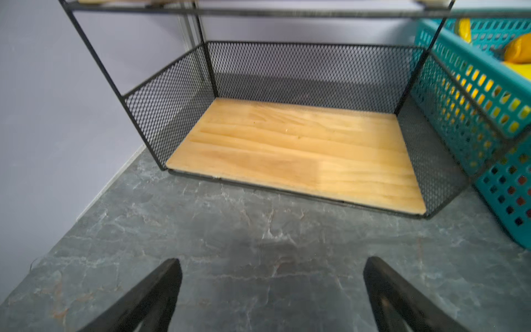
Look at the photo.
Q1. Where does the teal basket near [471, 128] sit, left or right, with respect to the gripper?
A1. right

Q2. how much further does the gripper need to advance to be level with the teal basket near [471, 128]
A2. around 13.0 cm

